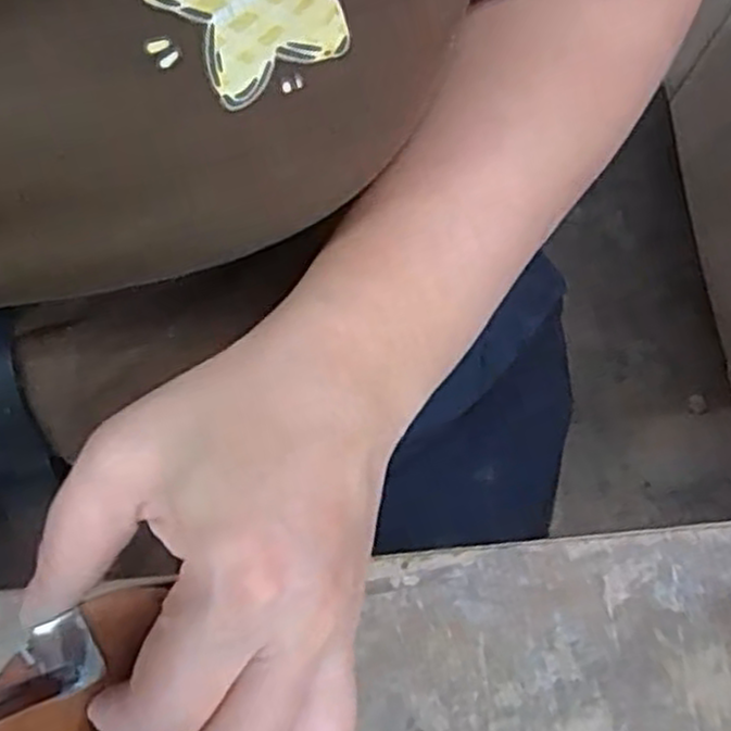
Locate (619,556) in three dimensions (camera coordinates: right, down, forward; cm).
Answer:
(9.9, 7.5, 31.0)

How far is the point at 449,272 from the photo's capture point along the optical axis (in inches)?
8.96

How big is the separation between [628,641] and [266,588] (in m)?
0.19

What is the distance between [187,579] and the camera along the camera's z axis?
17.7 centimetres

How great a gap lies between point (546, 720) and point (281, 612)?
170 millimetres

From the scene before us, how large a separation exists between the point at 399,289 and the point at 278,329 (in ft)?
0.12

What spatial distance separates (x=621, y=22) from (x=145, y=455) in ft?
0.64

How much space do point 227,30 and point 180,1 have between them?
11 millimetres

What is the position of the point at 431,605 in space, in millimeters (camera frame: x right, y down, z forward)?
(25, 93, 306)

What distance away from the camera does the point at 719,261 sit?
3.235 ft

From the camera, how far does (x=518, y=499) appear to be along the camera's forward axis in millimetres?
416

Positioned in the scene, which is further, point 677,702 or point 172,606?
point 677,702

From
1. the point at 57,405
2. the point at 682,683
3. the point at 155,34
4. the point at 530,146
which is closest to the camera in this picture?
the point at 155,34

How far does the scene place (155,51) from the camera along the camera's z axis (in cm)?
16.7

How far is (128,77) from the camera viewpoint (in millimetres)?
170

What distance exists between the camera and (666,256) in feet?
3.46

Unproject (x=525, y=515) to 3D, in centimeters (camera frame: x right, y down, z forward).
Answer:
(8.3, 7.9, 41.7)

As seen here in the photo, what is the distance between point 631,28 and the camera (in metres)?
0.25

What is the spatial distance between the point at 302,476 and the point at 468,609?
14.3cm

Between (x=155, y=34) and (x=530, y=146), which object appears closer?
(x=155, y=34)

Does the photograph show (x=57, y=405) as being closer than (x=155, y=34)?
No

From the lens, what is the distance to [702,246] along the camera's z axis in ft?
3.39

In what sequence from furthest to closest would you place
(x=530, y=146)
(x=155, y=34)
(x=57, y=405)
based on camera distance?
(x=57, y=405)
(x=530, y=146)
(x=155, y=34)
